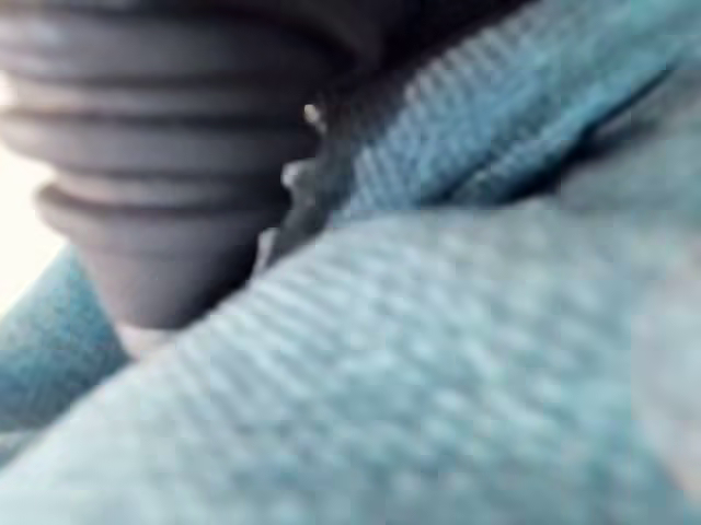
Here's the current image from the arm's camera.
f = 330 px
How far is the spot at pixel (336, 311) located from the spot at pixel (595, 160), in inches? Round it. It comes to 2 inches.
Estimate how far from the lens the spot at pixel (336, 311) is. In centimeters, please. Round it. The camera is 4 centimeters from the spot at pixel (336, 311).
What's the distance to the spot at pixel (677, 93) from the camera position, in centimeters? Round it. Maybe 8 centimeters.
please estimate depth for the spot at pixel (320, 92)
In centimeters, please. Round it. Estimated at 6 centimeters.
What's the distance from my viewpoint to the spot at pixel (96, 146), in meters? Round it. 0.06 meters from the camera.
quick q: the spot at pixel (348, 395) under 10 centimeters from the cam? Yep.
